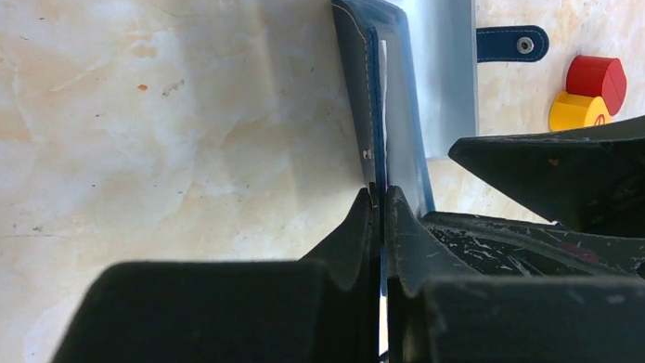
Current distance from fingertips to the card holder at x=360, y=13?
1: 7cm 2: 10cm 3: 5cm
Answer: 1
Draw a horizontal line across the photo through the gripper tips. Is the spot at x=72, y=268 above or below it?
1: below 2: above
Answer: 1
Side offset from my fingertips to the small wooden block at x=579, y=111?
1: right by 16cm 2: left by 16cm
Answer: 1
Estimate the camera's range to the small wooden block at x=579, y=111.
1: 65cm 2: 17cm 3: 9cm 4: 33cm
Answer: 4
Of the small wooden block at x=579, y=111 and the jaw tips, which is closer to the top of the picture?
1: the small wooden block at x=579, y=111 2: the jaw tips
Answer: 1
